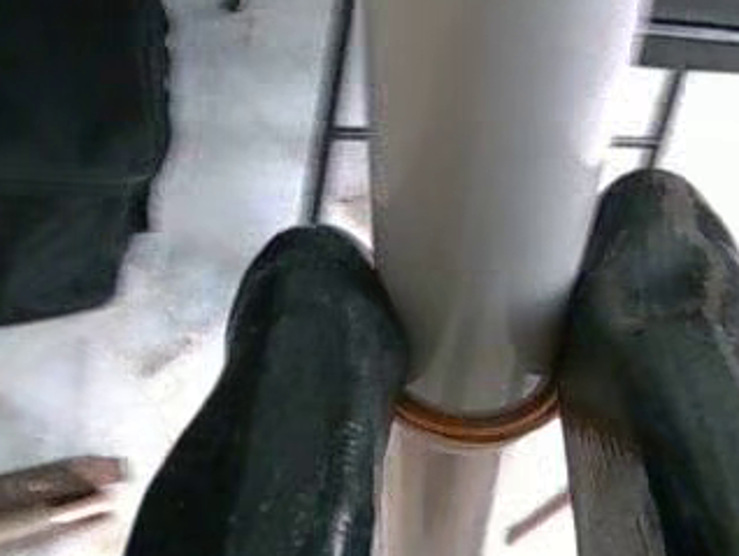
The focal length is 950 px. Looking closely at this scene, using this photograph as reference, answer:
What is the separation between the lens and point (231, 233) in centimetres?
102.3

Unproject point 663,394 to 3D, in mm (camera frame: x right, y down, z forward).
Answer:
(22, 9, 72)

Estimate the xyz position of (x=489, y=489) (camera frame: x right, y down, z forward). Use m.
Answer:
(0.015, 0.027, 0.123)

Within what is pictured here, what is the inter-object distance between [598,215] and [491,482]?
43 millimetres

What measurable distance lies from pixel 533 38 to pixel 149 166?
0.703 meters

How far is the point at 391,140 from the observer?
8.0 centimetres

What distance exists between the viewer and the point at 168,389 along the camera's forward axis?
0.908m

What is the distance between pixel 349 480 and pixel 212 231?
96.2 cm

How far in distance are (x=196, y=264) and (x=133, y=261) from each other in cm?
6.3

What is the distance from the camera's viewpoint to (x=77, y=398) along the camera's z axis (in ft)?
2.874

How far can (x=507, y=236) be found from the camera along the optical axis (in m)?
0.082

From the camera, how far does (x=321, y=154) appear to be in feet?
2.975

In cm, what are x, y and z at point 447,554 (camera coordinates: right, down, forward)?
(1.1, 4.1, 14.2)

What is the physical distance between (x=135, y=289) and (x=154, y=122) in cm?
24.2

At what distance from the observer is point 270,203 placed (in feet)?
3.489

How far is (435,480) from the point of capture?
118mm

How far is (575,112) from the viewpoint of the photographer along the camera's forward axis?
73 millimetres
